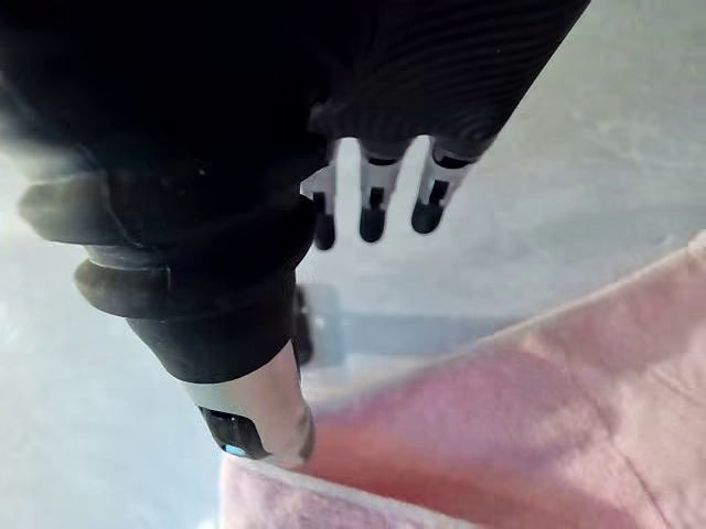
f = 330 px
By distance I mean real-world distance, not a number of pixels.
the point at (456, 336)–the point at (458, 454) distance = 3 in.
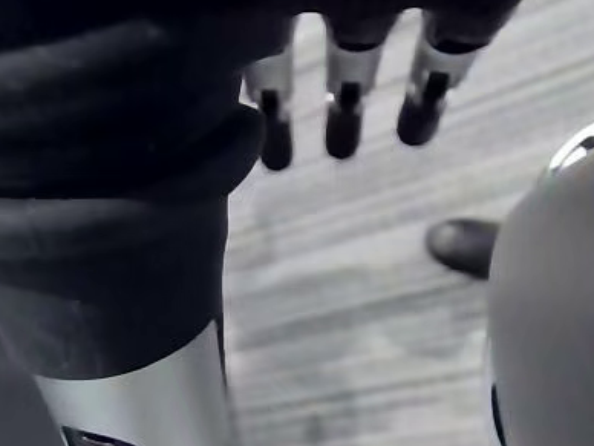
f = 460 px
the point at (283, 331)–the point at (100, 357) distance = 23 in.
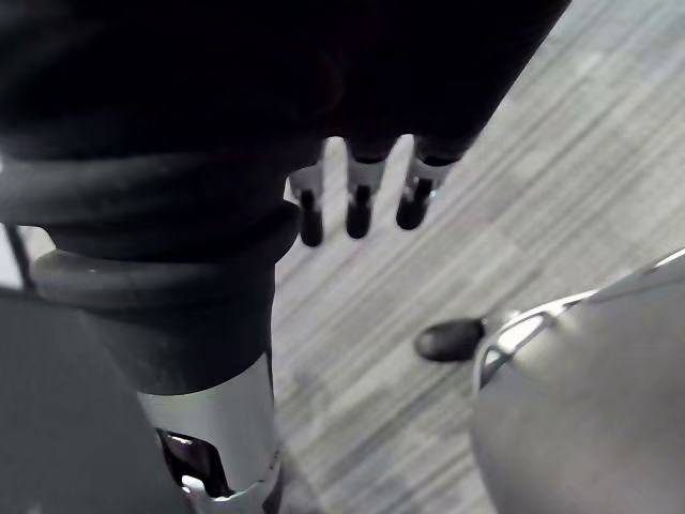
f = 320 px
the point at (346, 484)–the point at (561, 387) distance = 20 in.
